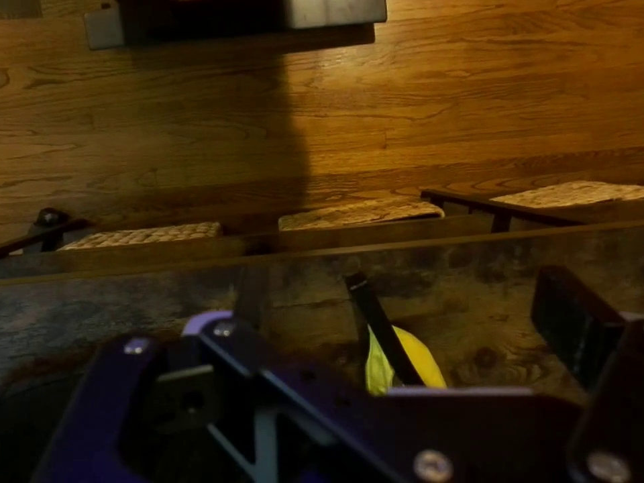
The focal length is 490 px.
**Question:** Which has the larger depth value, the point at (422, 356) or the surface at (579, 104)? Reply in plain English.
**Answer:** The more distant is the surface at (579, 104).

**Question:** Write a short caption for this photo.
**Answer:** Robot gripper above a dark wooden surface

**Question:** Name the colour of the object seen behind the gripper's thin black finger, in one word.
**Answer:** Yellow

**Question:** How far do you reckon the surface at (387, 188) is from the point at (422, 356)? (in m) Reply in plain English.
**Answer:** Looks like 0.85 m.

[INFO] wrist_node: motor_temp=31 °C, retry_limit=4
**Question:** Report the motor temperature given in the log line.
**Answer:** 31 °C

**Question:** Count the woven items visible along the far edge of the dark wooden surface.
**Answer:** Three

